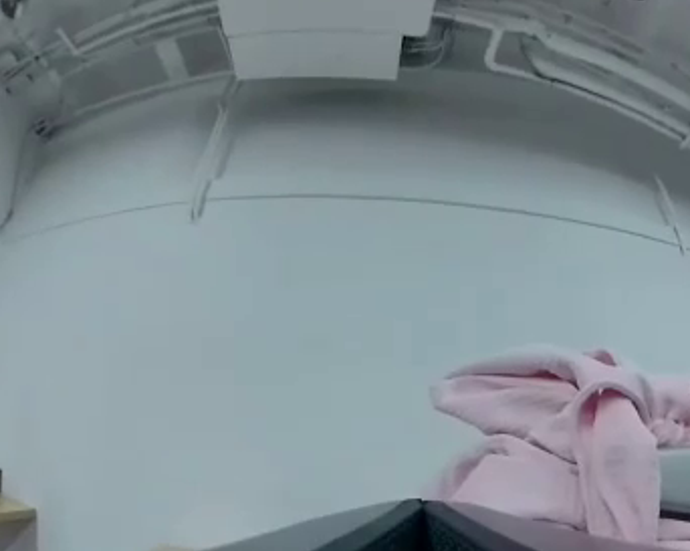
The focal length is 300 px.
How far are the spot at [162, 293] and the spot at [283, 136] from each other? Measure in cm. Around 100.9 cm.
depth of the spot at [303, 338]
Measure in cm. Looks like 113.0 cm.
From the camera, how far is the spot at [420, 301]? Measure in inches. 45.5 in from the camera.
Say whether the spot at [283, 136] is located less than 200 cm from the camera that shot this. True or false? True.
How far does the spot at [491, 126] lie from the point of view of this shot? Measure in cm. Looks like 168.4 cm.
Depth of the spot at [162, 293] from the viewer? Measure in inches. Approximately 50.9 in.
